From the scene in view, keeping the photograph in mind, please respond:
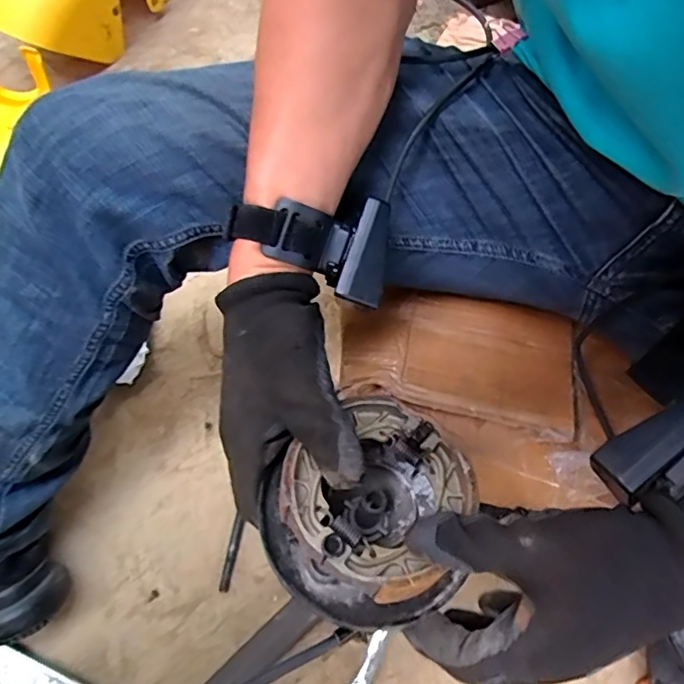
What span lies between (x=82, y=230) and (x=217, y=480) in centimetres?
34.1

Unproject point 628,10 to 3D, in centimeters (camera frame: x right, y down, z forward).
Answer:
(11.8, -13.6, 20.7)

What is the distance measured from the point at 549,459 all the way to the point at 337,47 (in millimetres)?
320

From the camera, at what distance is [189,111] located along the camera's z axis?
358 millimetres

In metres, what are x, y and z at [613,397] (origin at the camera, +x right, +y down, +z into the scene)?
(0.227, 0.046, 0.445)

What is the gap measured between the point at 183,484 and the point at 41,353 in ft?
0.795

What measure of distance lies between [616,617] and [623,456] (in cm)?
7.9

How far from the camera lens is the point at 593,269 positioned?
1.148ft

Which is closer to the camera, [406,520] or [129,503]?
[406,520]

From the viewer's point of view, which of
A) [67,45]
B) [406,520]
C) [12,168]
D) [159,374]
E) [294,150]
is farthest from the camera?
[67,45]

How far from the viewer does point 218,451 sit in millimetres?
646

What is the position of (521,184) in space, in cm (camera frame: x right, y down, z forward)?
(12.0, -10.5, 35.1)

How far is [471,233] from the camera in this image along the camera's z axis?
1.250 feet

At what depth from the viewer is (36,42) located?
78.0 cm

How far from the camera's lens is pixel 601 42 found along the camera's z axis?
0.748 ft

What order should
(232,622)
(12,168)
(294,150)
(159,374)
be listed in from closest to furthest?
1. (294,150)
2. (12,168)
3. (232,622)
4. (159,374)

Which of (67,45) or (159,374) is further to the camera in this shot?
(67,45)

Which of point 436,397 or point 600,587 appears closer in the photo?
point 600,587

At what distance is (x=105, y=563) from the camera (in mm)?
609

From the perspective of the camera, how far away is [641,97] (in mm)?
228

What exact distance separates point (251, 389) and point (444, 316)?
20.1 centimetres

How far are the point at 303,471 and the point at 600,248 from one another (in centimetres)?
23.1

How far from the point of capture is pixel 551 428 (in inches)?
16.07
